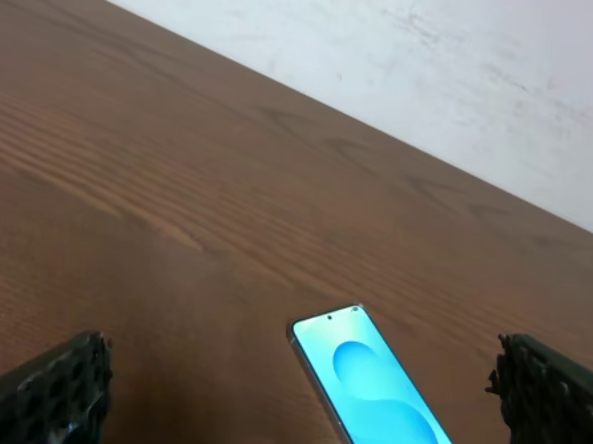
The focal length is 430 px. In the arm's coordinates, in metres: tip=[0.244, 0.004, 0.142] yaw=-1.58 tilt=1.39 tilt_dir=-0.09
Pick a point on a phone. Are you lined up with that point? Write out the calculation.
Phone: at (372, 378)
Spot straight below the gripper: below the picture
Error right in the picture ≈ 0.116 m
Error up in the picture ≈ 0.100 m
Picture right, in the arm's axes = (cos(yaw), sin(yaw)) = (cos(-1.58), sin(-1.58)) = (-0.009, -1.000)
Picture up, in the arm's axes = (-sin(yaw), cos(yaw)) = (1.000, -0.009)
Move = error right × picture right + error up × picture up = 0.116 × (-0.009, -1.000) + 0.100 × (1.000, -0.009) = (0.099, -0.117) m
Target = tip + move = (0.244, 0.004) + (0.099, -0.117) = (0.343, -0.113) m
Length of the move = √(0.099² + (-0.117)²) = 0.153 m
Lined up (within 0.02 m)? 0.153 ≥ 0.02, so no
